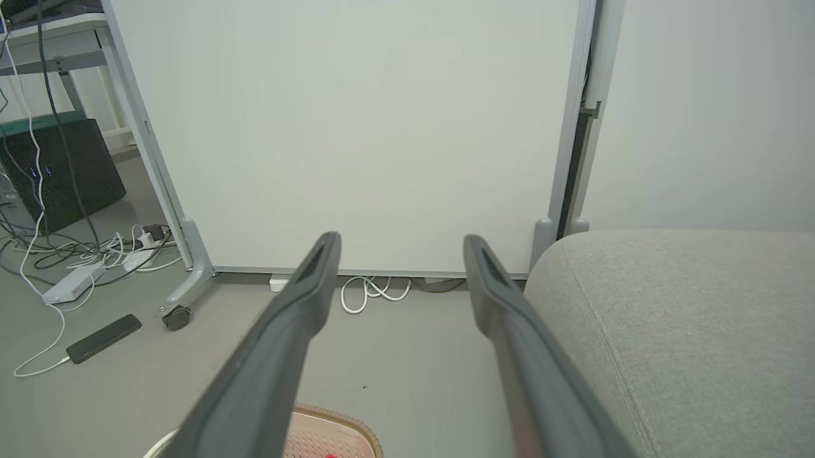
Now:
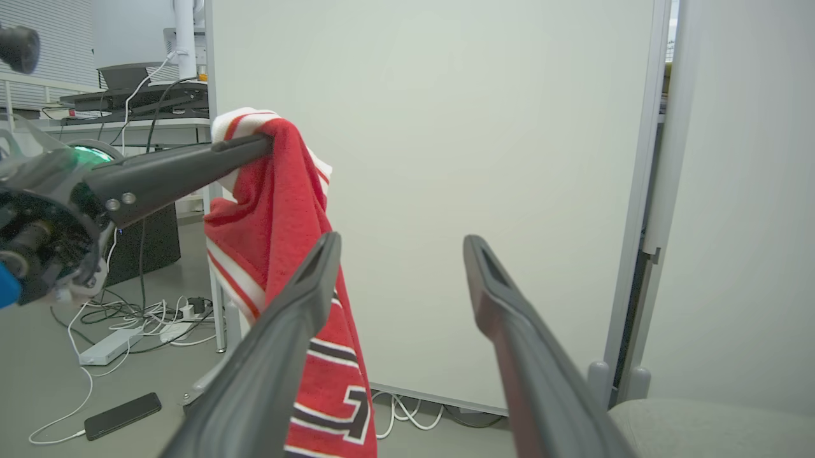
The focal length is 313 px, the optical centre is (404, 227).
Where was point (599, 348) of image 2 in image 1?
[543, 208]
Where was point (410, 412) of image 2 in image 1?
[381, 289]
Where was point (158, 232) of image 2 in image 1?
[90, 168]
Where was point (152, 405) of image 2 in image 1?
[131, 324]
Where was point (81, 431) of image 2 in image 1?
[66, 358]
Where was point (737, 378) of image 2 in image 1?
[664, 219]
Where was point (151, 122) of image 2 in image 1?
[37, 28]
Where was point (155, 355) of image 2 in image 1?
[123, 283]
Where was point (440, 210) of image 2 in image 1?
[384, 85]
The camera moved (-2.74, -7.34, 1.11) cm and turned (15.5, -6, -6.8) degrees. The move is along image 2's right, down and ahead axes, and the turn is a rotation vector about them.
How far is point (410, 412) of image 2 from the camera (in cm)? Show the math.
Same point in image 1: (381, 289)
Lens distortion: small
With the camera's turn undone = (381, 289) rotated by (-15.5, 6, 6.8) degrees = (400, 382)
Shift in y = 382 - 412 = -30 px
Pixels from centre = 382 - 227 = 155 px
Depth = (focal length * move down - pixels from centre * move ahead) / shift = (313 * (-7.34) - 155 * 1.11) / (-30) = (-2297.42 - 172.05) / (-30) = -2469.47 / (-30) = 82.3 cm
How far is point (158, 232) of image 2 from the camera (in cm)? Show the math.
Same point in image 1: (90, 168)
Lens distortion: too large to triangulate
Estimated depth ≈ 188.7 cm
